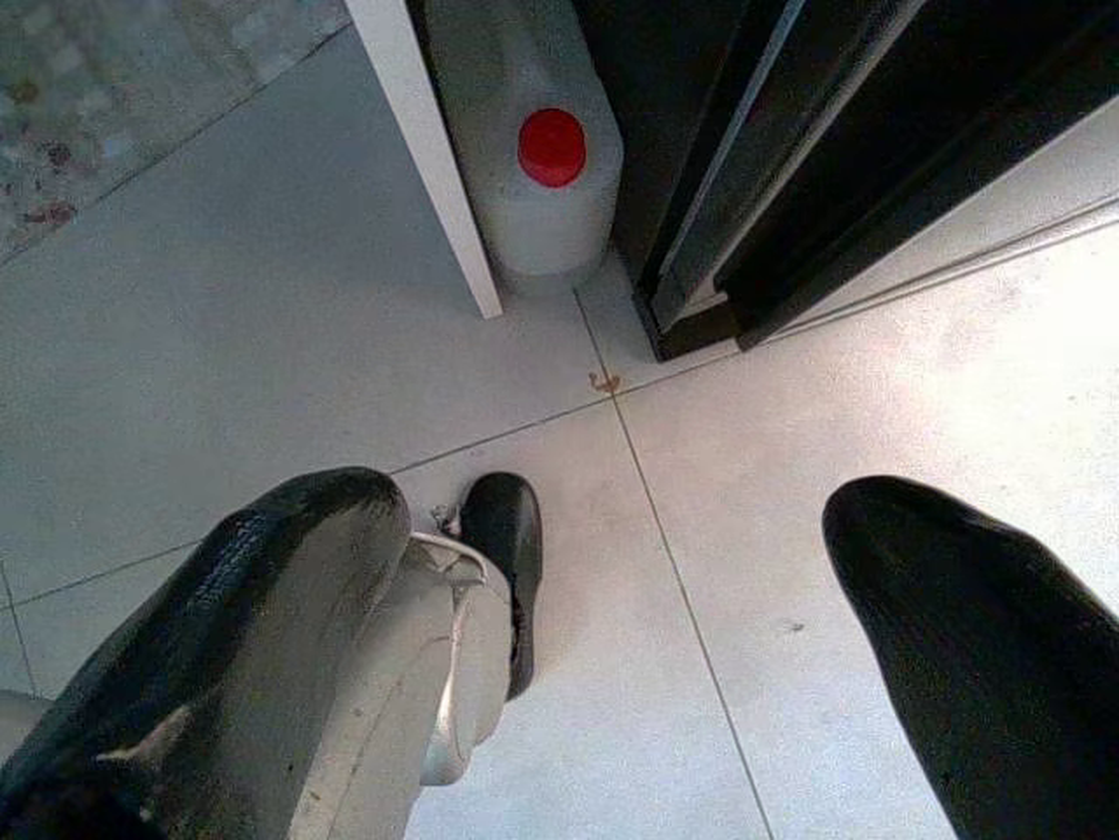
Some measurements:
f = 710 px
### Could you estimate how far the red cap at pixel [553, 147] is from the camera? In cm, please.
44.2 cm

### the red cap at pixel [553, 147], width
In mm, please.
41 mm

